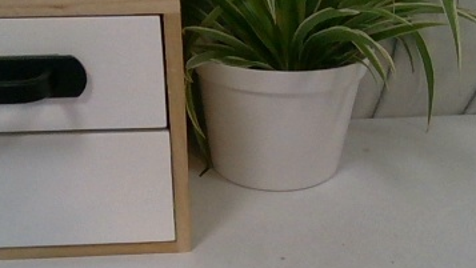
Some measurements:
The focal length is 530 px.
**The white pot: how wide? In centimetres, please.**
14.0

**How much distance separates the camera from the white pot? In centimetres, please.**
49.2

